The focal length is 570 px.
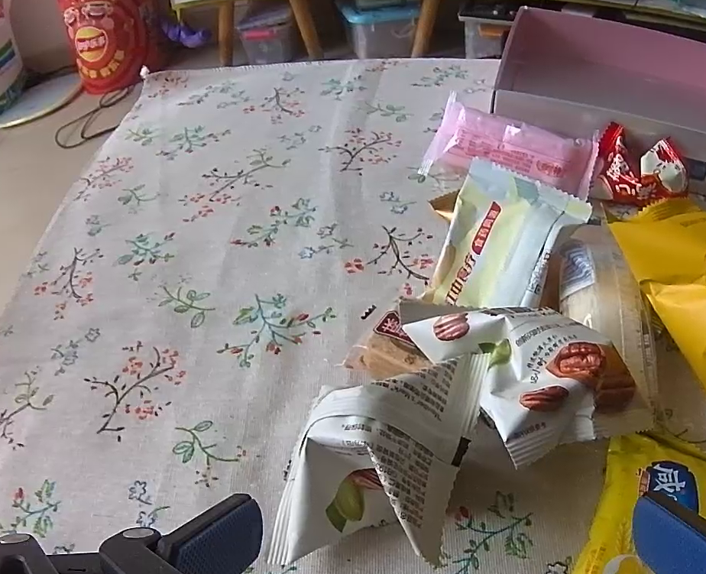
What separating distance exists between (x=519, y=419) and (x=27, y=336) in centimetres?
27.9

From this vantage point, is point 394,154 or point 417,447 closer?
point 417,447

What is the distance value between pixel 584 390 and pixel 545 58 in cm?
38.7

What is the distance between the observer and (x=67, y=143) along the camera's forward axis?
1.19 metres

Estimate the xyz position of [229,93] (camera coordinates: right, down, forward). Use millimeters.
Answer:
(-112, -170, 475)

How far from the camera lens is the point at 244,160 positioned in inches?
15.47

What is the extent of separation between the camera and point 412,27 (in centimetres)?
118.9

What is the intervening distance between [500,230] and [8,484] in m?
0.27

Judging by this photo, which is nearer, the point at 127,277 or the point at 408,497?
the point at 408,497

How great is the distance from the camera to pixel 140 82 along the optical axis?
4.383 feet

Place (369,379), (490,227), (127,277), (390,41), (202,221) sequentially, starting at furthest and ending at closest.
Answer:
(390,41), (202,221), (127,277), (490,227), (369,379)

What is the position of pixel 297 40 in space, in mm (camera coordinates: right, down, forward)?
(-146, -578, 1254)

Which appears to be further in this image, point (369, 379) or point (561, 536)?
point (369, 379)

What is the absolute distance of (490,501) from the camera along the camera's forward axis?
0.20 m

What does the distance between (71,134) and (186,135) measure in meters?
0.99

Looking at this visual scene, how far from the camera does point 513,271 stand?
0.834 feet

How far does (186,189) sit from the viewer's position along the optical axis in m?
0.38

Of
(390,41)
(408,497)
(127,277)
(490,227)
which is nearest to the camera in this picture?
(408,497)

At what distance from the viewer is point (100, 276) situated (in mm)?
325

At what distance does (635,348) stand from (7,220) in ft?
3.90

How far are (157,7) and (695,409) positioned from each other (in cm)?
147.0

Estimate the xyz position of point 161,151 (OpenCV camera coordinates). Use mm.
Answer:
(-151, -107, 421)

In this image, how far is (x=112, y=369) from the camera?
0.27 m
